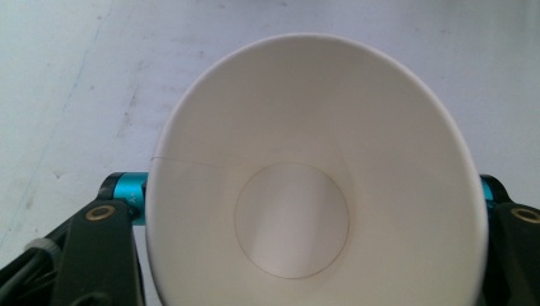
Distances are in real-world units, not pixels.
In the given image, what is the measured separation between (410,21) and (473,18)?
0.04 metres

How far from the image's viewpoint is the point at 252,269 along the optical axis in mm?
102

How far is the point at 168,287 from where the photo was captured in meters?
0.07

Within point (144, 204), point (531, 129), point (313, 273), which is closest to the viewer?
point (144, 204)

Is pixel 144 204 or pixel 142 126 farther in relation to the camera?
pixel 142 126

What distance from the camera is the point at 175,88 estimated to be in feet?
0.52

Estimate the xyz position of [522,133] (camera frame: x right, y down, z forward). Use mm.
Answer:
(130, -10, 141)

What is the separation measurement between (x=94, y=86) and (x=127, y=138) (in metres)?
0.04

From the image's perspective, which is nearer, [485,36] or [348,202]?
[348,202]

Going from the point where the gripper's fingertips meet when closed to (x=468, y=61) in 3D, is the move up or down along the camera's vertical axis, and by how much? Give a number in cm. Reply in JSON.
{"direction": "up", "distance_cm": 5.9}

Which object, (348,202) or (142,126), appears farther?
(142,126)

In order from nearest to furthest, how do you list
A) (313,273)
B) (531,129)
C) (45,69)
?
(313,273)
(531,129)
(45,69)

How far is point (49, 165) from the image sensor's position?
0.15 m

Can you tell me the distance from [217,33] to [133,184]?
12.2 centimetres

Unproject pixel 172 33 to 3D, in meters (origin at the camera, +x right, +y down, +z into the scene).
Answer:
(-0.060, -0.073, 0.169)

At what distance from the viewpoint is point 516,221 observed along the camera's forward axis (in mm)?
62

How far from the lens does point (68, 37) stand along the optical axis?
17.2 centimetres

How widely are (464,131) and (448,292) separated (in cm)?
10.7

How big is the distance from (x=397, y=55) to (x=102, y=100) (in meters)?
0.17

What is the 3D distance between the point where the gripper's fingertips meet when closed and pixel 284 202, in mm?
14

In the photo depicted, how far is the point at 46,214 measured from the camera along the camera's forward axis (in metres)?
0.14

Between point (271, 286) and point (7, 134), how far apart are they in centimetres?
17.1

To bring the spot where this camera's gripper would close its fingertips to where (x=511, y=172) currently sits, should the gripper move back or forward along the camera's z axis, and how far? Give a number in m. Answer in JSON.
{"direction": "forward", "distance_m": 0.023}

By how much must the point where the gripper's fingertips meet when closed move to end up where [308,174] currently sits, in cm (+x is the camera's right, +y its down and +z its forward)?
(0.6, 0.1, 0.1)

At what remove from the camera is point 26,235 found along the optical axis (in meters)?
0.14

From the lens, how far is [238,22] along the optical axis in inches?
6.64

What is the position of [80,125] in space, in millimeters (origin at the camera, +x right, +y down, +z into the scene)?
(-107, -16, 155)
